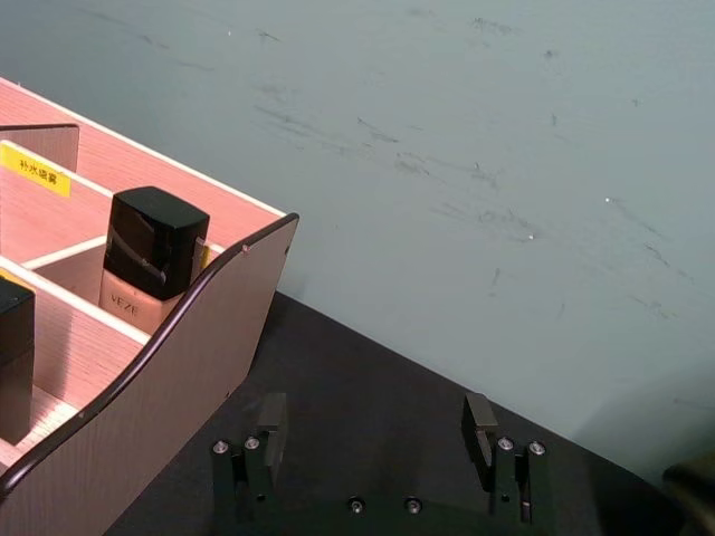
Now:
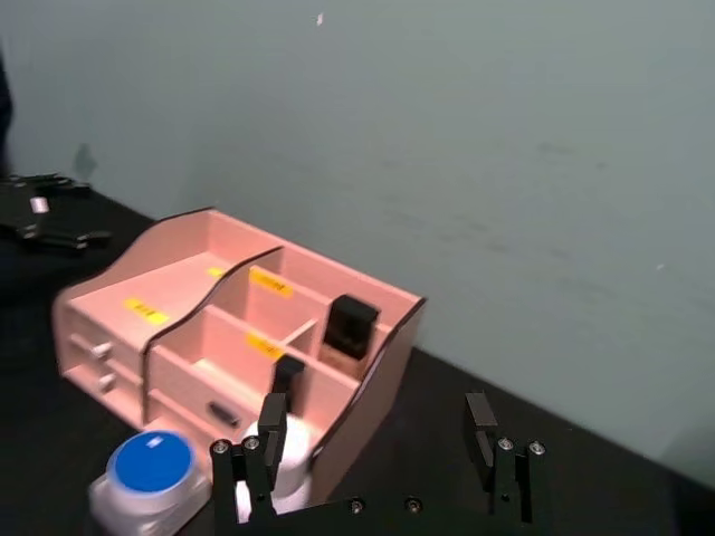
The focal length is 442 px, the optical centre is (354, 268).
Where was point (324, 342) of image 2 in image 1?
[104, 268]
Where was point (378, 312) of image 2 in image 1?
[203, 219]
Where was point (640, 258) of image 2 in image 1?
[583, 189]
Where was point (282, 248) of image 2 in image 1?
[73, 127]
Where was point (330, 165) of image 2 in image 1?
[182, 35]
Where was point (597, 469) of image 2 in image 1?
hidden
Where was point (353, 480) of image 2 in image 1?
[157, 500]
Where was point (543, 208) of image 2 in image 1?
[469, 113]
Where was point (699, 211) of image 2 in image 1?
[662, 128]
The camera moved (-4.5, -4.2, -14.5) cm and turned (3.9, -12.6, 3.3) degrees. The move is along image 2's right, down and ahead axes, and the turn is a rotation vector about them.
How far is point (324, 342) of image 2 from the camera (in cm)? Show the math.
Same point in image 1: (104, 268)
Lens distortion: small
With the camera's turn undone = (104, 268) rotated by (-3.9, 12.6, -3.3) degrees = (220, 307)
Disparity in x = 220 − 324 = -104 px
Pixels from centre = 220 − 354 = -134 px
Depth = (focal length × move right − pixels from centre × move ahead) ÷ disparity = (442 × (-4.5) − (-134) × (-14.5)) ÷ (-104) = (-1989 − 1943) ÷ (-104) = -3932 ÷ (-104) = 37.8 cm
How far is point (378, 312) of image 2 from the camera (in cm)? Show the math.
Same point in image 1: (203, 219)
Lens distortion: small
With the camera's turn undone = (203, 219) rotated by (-3.9, 12.6, -3.3) degrees = (304, 257)
Disparity in x = 304 − 378 = -74 px
Pixels from centre = 304 − 354 = -50 px
Depth = (focal length × move right − pixels from centre × move ahead) ÷ disparity = (442 × (-4.5) − (-50) × (-14.5)) ÷ (-74) = (-1989 − 725) ÷ (-74) = -2714 ÷ (-74) = 36.7 cm
